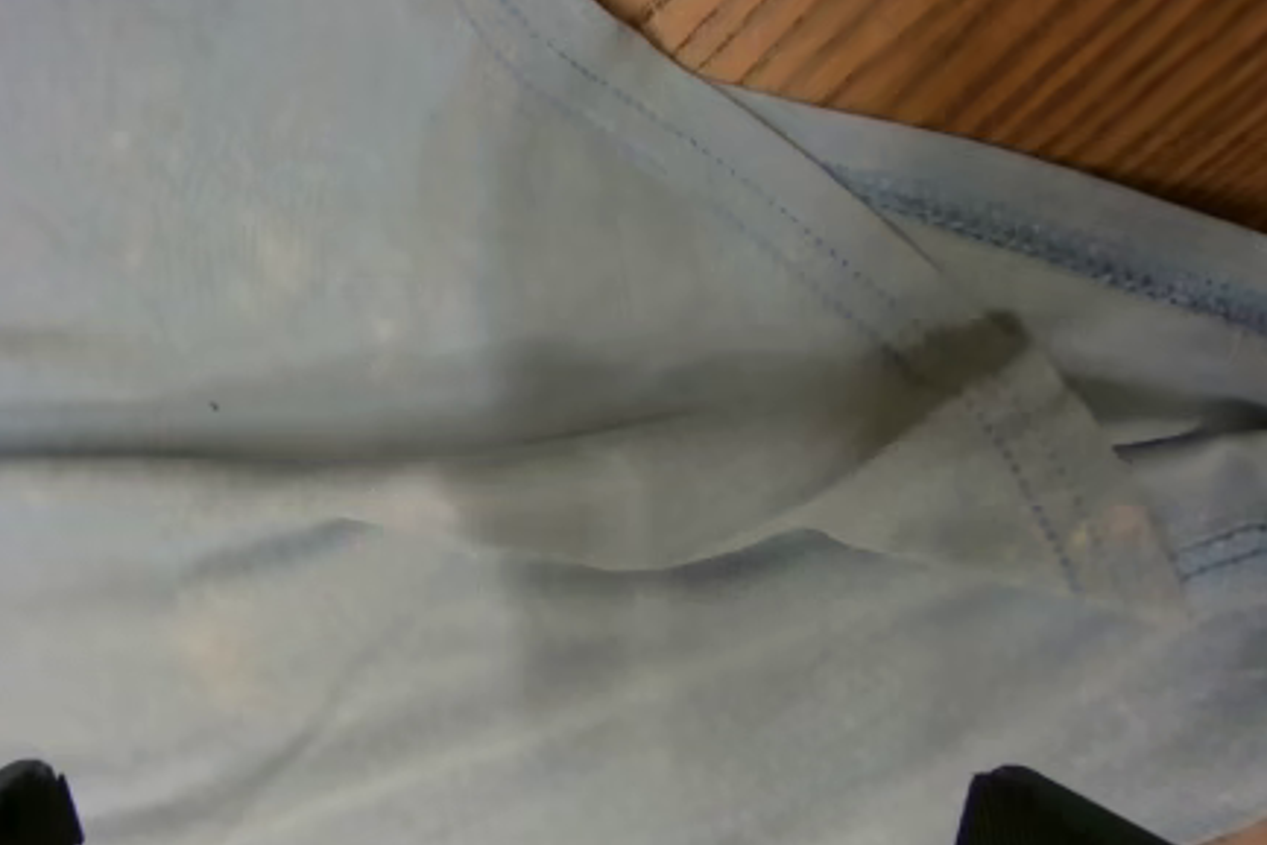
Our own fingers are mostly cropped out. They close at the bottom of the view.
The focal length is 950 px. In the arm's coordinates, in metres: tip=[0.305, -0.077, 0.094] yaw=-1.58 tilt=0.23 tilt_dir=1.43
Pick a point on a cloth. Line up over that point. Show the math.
Cloth: pixel (481, 445)
Where the gripper would land: (633, 454)
Error right in the image ≈ -0.032 m
Error up in the image ≈ -0.002 m
Image right, in the arm's axes = (cos(yaw), sin(yaw)) = (cos(-1.58), sin(-1.58)) = (-0.009, -1.000)
Image up, in the arm's axes = (-sin(yaw), cos(yaw)) = (1.000, -0.009)
Move = error right × image right + error up × image up = -0.032 × (-0.009, -1.000) + (-0.002) × (1.000, -0.009) = (-0.002, 0.032) m
Target = tip + move = (0.305, -0.077) + (-0.002, 0.032) = (0.303, -0.045) m
Distance to move = √((-0.002)² + 0.032²) = 0.032 m
Lined up before moving (within 0.02 m)? 0.032 ≥ 0.02, so no
